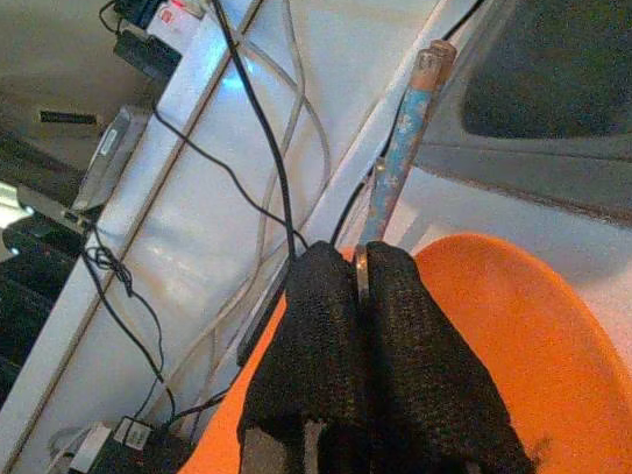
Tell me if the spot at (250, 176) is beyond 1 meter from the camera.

no

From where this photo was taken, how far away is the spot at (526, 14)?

0.42 meters

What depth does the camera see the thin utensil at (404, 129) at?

0.11 meters

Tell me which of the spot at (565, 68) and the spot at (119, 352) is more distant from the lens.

the spot at (119, 352)

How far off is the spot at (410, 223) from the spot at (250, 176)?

0.23 meters

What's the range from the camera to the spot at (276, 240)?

0.54 meters

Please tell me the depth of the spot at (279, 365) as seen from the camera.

0.07 meters

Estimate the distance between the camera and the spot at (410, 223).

0.35 meters

